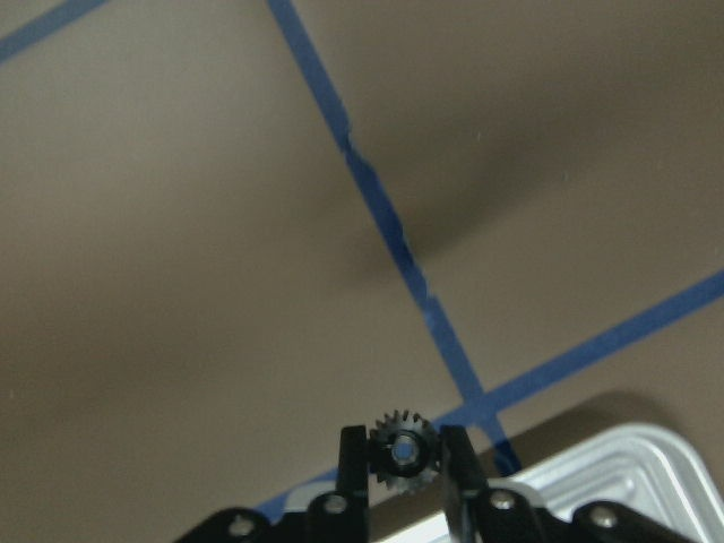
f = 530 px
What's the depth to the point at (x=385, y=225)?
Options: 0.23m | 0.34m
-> 0.23m
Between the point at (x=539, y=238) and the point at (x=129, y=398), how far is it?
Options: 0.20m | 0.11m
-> 0.20m
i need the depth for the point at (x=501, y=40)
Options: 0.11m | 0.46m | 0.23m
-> 0.23m
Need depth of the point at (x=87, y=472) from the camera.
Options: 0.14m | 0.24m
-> 0.24m
